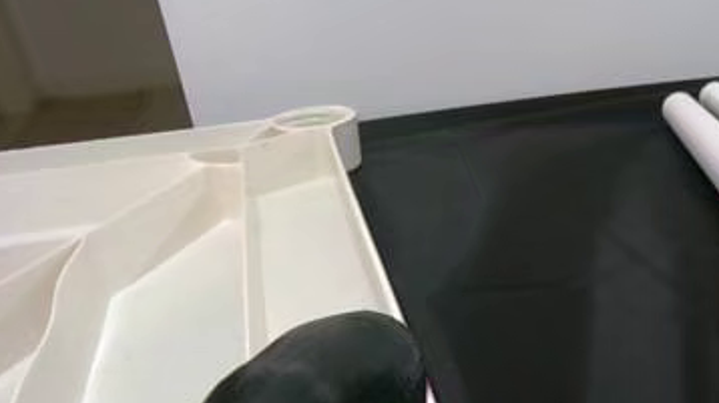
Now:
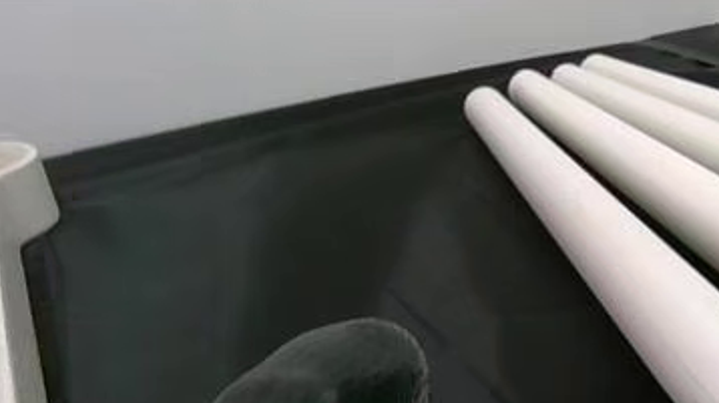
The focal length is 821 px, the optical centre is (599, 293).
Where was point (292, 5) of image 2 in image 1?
[536, 20]
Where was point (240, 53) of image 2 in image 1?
[493, 55]
